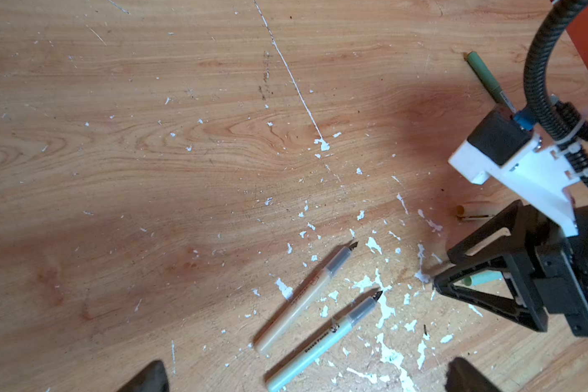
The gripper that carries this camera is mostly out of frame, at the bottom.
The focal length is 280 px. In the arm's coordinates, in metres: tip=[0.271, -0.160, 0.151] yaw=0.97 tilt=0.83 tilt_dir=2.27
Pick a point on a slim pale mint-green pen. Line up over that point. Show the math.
Slim pale mint-green pen: at (319, 343)
Where the gripper would land: (251, 341)
Gap right in the image ~ 0.054 m
Gap up in the image ~ -0.002 m
Image right, in the arm's axes = (cos(yaw), sin(yaw)) = (cos(0.97), sin(0.97)) = (0.565, 0.825)
Image up, in the arm's axes = (-sin(yaw), cos(yaw)) = (-0.825, 0.565)
Move = gap right * image right + gap up * image up = 0.054 * (0.565, 0.825) + (-0.002) * (-0.825, 0.565) = (0.032, 0.043) m
Goal = tip + move = (0.271, -0.160) + (0.032, 0.043) = (0.303, -0.117) m
Distance to move = sqrt(0.032**2 + 0.043**2) = 0.054 m
Lined up before the move (within 0.02 m)? 0.054 >= 0.02, so no
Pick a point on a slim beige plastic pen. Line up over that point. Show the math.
Slim beige plastic pen: at (301, 298)
Where the gripper would land: (251, 341)
Gap right in the image ~ 0.040 m
Gap up in the image ~ 0.031 m
Image right, in the arm's axes = (cos(yaw), sin(yaw)) = (cos(0.97), sin(0.97)) = (0.565, 0.825)
Image up, in the arm's axes = (-sin(yaw), cos(yaw)) = (-0.825, 0.565)
Move = gap right * image right + gap up * image up = 0.040 * (0.565, 0.825) + 0.031 * (-0.825, 0.565) = (-0.003, 0.051) m
Goal = tip + move = (0.271, -0.160) + (-0.003, 0.051) = (0.268, -0.109) m
Distance to move = sqrt((-0.003)**2 + 0.051**2) = 0.051 m
Lined up before the move (within 0.02 m)? 0.051 >= 0.02, so no
